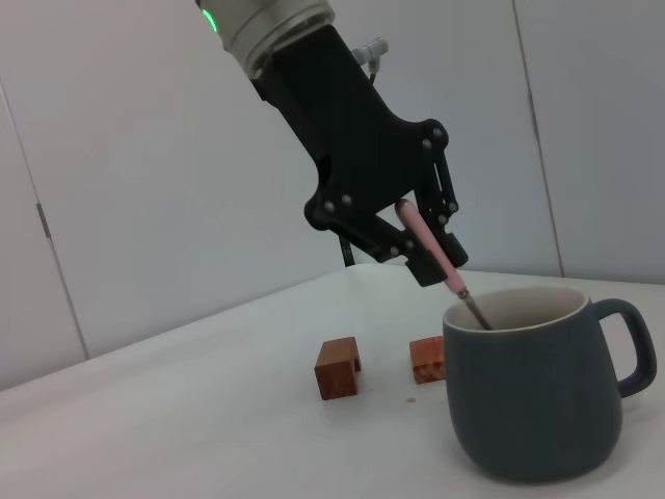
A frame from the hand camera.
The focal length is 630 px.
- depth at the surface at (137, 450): 0.50 m.
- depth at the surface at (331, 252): 1.00 m.
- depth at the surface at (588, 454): 0.33 m.
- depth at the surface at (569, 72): 0.61 m.
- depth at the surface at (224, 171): 0.90 m.
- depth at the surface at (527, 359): 0.32 m.
